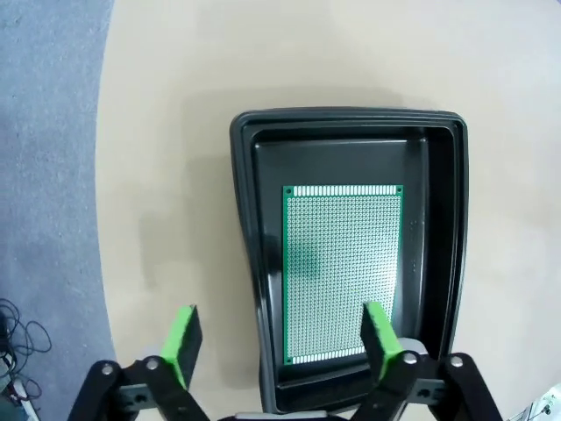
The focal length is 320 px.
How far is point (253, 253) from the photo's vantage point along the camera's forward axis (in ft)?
0.488

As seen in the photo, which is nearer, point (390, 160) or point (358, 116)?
point (358, 116)

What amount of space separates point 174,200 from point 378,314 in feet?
0.394

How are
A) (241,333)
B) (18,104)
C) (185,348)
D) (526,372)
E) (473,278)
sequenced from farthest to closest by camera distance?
1. (18,104)
2. (526,372)
3. (473,278)
4. (241,333)
5. (185,348)

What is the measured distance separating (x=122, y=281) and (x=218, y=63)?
138mm

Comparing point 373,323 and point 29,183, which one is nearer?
point 373,323

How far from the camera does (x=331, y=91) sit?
177 millimetres

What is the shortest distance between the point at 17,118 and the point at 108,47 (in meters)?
1.137

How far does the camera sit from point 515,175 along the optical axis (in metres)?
0.220

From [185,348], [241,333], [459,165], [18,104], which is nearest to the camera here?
[185,348]

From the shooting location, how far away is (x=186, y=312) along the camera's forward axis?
0.429 feet

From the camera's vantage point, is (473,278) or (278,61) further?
(473,278)

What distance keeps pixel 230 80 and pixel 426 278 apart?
18.1cm

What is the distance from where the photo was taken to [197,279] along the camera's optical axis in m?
0.178

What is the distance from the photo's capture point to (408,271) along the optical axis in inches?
8.00

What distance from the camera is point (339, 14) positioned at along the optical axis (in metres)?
0.170

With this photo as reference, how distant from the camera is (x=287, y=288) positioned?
187 millimetres

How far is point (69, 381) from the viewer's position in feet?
3.368

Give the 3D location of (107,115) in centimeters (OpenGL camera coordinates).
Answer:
(-9.7, 5.6, -15.3)

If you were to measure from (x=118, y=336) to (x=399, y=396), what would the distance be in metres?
0.169

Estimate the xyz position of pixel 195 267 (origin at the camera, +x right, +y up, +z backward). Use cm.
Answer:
(-4.9, -3.0, -17.7)

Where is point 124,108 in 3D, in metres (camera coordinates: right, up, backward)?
(-0.087, 0.060, -0.155)

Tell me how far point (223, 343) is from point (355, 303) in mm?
90
